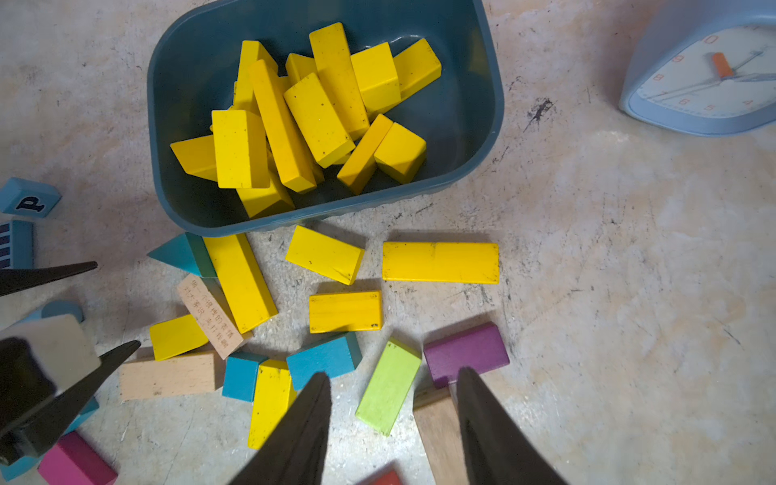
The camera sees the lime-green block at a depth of 8.3 inches.
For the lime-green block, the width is 1.2 inches.
